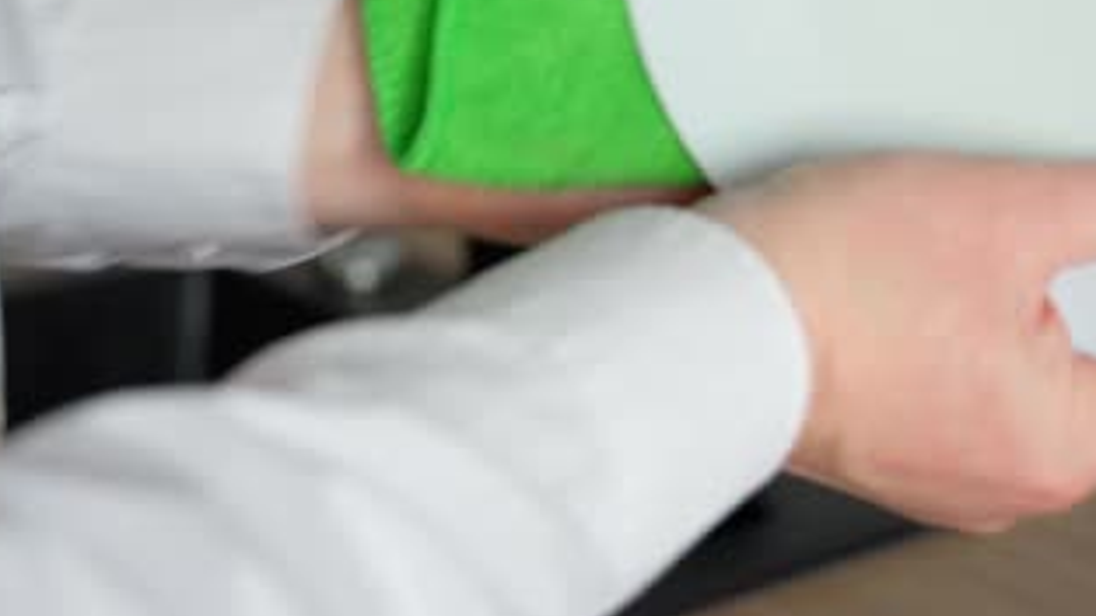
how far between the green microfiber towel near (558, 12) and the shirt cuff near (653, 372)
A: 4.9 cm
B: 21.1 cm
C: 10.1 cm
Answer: B
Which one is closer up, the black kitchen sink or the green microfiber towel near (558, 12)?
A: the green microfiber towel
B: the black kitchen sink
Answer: A
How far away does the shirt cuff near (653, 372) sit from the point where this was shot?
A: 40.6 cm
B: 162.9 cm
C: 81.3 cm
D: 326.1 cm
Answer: C
